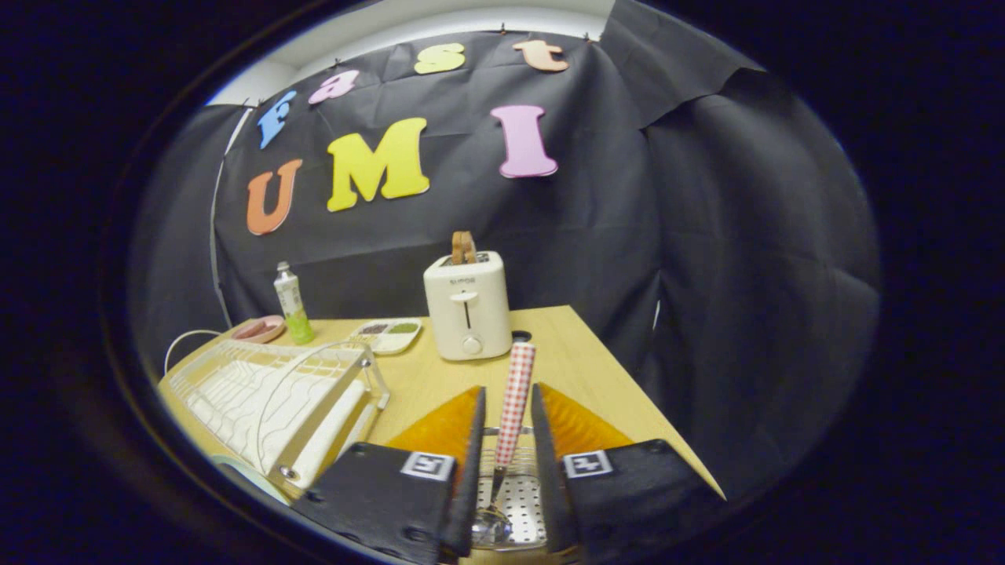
Would you mind estimating how wide the toaster at 465,287 is? Tell me briefly. Answer: Probably around 4.8 inches.
